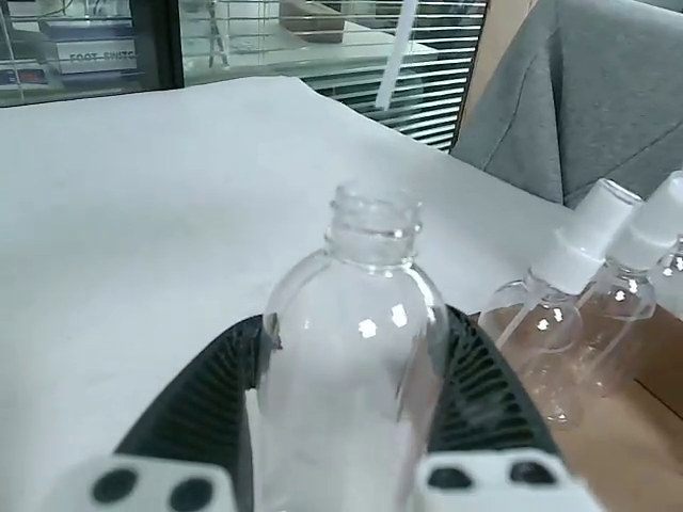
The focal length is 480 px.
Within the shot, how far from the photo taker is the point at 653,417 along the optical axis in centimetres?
29.8

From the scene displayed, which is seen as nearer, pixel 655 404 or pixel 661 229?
pixel 661 229

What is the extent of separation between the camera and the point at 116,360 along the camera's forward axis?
276 mm

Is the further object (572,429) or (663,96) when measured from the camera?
(663,96)

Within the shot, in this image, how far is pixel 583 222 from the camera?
17.5 cm

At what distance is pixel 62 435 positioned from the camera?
234 millimetres

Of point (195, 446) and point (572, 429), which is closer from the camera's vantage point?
point (195, 446)

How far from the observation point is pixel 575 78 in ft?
1.504

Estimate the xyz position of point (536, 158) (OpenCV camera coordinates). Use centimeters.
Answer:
(19.4, -10.4, 51.1)

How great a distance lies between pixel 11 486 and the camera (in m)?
0.210

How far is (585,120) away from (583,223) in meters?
0.345

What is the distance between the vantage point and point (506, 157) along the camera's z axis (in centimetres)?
54.1

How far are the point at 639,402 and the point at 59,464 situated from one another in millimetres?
329

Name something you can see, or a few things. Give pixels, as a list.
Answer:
- capped bottles (555, 321)
- bottle (358, 353)

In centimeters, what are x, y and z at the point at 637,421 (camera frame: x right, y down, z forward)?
(17.4, 10.2, 29.5)

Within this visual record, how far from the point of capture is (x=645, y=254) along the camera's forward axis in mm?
207

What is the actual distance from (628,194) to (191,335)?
9.71 inches

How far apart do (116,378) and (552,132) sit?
44.4cm
